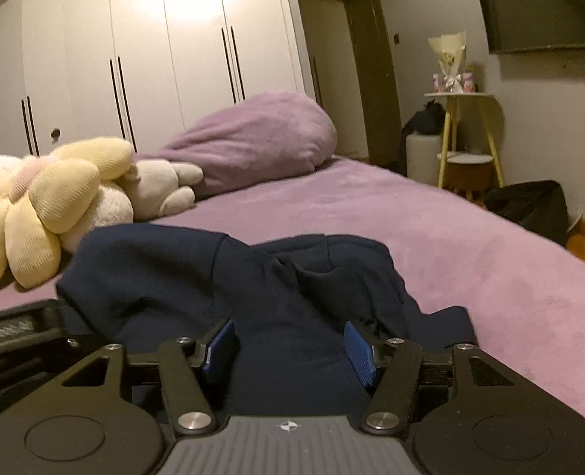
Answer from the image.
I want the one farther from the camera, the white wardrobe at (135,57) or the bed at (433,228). The white wardrobe
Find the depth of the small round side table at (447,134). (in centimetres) About 174.5 centimetres
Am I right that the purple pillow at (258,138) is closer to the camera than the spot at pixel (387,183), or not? No
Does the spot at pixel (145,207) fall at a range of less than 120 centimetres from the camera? Yes
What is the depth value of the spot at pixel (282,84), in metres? About 1.952 metres
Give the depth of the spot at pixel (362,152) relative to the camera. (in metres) About 3.651 metres
